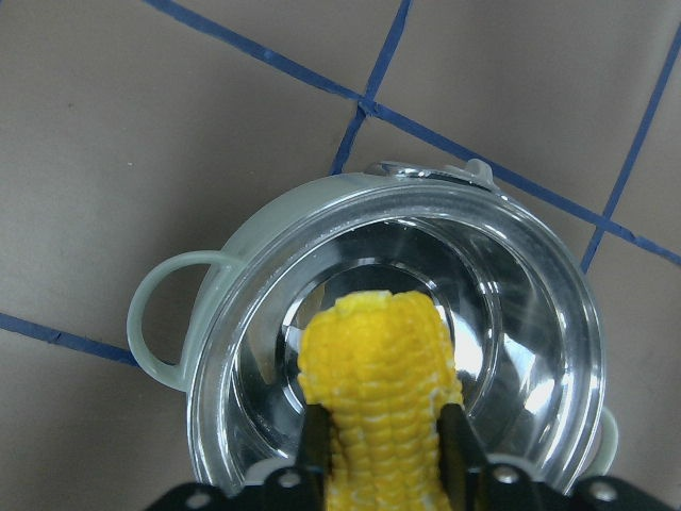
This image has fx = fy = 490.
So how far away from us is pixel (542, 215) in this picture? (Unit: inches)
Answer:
Depth: 16.4 in.
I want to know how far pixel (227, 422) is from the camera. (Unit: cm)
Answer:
I'd estimate 25.9 cm.
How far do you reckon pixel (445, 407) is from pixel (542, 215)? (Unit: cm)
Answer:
My estimate is 29.6 cm.
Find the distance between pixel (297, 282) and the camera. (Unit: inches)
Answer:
Looks like 12.6 in.
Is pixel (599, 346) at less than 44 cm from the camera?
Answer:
yes
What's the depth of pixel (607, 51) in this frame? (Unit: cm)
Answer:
Roughly 40.9 cm from the viewpoint.
